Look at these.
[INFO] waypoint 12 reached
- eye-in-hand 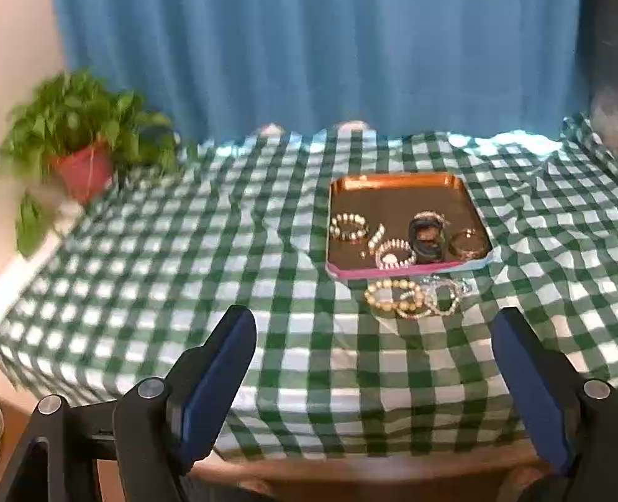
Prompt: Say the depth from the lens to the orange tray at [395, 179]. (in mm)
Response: 708 millimeters

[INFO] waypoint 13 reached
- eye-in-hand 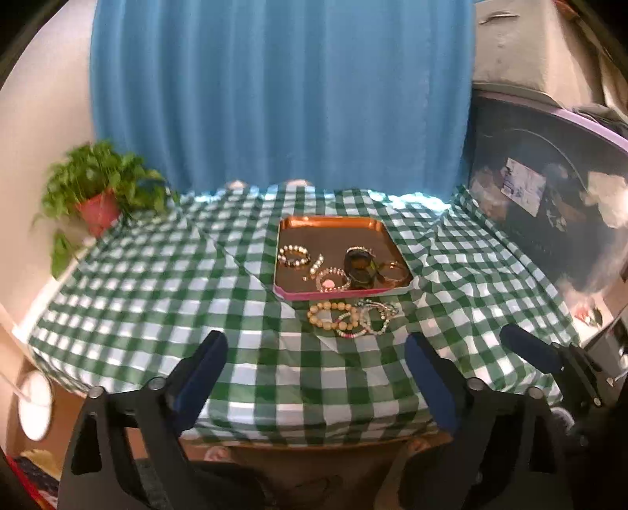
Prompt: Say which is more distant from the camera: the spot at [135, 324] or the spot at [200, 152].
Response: the spot at [200, 152]

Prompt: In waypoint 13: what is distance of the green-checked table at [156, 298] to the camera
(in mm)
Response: 374 millimeters

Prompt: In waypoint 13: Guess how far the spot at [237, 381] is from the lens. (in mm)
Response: 276 millimeters

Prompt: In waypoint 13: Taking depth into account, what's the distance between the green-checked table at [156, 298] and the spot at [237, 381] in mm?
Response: 233 millimeters

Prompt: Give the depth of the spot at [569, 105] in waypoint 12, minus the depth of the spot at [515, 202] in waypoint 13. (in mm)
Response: 253 millimeters

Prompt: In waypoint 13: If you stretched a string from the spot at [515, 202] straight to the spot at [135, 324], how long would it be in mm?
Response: 914 millimeters

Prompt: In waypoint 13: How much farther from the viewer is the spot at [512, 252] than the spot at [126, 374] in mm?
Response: 239 millimeters

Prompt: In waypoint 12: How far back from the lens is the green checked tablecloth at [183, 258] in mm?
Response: 624 millimeters

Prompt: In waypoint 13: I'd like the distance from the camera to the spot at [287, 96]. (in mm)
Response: 561 millimeters

